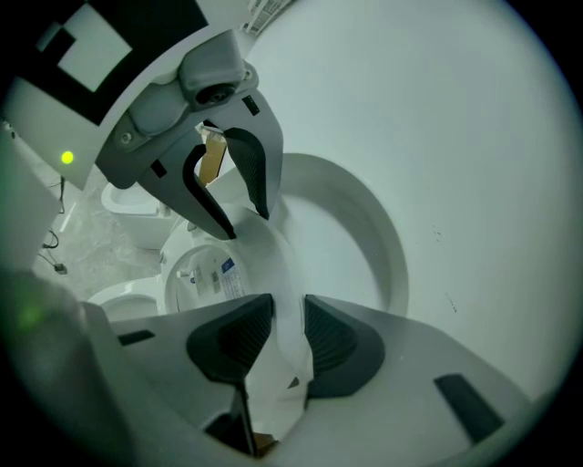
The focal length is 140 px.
For the surface at (289, 283) and the surface at (187, 219), whose distance to the camera is larger?
a: the surface at (289, 283)
b: the surface at (187, 219)
Answer: a
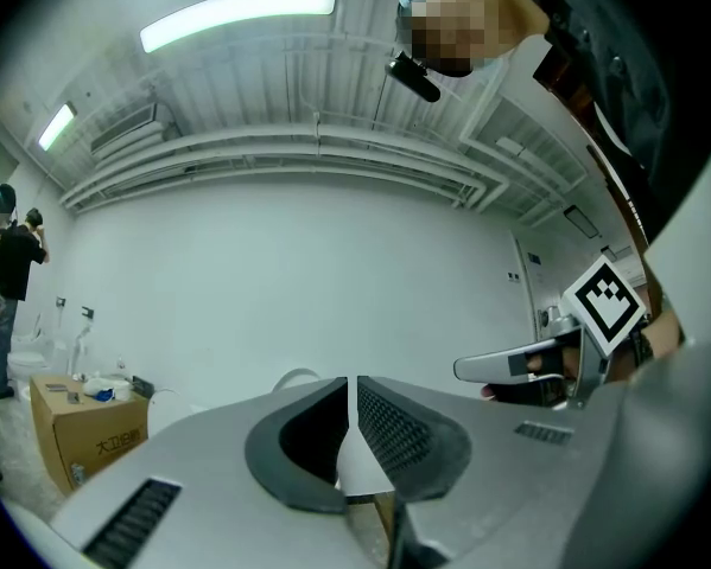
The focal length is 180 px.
For the surface at (439, 225) and the surface at (359, 308), whose distance to the camera is larger?
a: the surface at (439, 225)
b: the surface at (359, 308)
Answer: a
